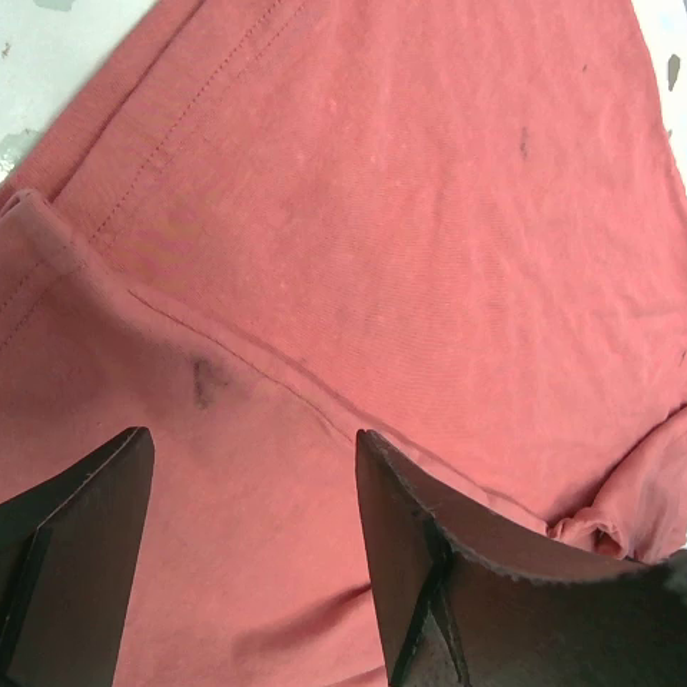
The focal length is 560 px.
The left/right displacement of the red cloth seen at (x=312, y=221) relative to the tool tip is 0.019 m right.
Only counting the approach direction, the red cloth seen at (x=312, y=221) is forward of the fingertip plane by 0.085 m.
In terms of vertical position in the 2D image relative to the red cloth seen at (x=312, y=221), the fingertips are further down.
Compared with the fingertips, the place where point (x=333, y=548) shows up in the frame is lower.
